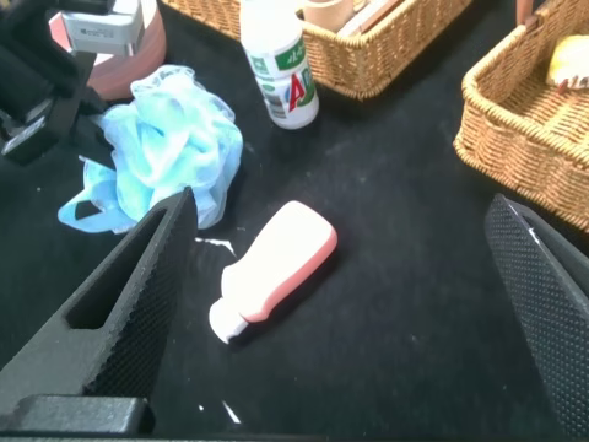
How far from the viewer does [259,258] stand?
305mm

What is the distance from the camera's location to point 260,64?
335 millimetres

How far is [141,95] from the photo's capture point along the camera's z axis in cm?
33.2

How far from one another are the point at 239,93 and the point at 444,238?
273 millimetres

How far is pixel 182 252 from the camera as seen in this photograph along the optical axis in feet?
0.375

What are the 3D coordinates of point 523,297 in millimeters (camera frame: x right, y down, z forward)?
(57, 19, 96)

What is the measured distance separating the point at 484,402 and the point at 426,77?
294 mm

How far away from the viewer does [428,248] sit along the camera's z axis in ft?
0.989

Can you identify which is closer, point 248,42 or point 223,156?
point 248,42

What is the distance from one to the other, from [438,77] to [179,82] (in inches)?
9.58

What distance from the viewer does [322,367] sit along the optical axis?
0.280 meters

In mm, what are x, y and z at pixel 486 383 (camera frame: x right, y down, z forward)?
(123, 104, 247)

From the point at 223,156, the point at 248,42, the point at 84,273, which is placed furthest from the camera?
the point at 84,273

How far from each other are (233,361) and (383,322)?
0.376ft

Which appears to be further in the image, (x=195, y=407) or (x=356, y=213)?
(x=356, y=213)

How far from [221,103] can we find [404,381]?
0.934ft

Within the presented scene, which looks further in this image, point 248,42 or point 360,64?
point 360,64

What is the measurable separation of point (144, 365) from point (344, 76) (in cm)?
35.6

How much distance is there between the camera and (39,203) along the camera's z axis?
1.424ft

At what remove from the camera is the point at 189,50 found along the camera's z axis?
0.506m

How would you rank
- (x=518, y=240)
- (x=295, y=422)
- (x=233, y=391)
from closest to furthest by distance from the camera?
1. (x=518, y=240)
2. (x=295, y=422)
3. (x=233, y=391)

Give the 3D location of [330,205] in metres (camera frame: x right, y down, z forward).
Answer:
(0.031, -0.013, 0.343)

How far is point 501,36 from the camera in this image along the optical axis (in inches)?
15.42
